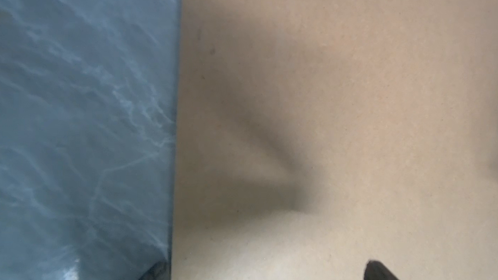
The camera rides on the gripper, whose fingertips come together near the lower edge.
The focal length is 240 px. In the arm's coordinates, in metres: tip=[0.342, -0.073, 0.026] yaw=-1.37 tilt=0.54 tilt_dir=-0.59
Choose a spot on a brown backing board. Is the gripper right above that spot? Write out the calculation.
Brown backing board: at (369, 51)
Where the gripper would land: (257, 259)
Offset right in the picture ≈ 0.055 m
Offset up in the picture ≈ 0.089 m
Picture right, in the arm's axes = (cos(yaw), sin(yaw)) = (cos(-1.37), sin(-1.37)) = (0.199, -0.980)
Picture up, in the arm's axes = (-sin(yaw), cos(yaw)) = (0.980, 0.199)
Move = offset right * picture right + offset up * picture up = 0.055 * (0.199, -0.980) + 0.089 * (0.980, 0.199) = (0.098, -0.036) m
New position = tip + move = (0.342, -0.073) + (0.098, -0.036) = (0.440, -0.109) m
Distance to move = sqrt(0.098^2 + (-0.036)^2) = 0.104 m
Lined up (within 0.02 m)? 0.104 >= 0.02, so no
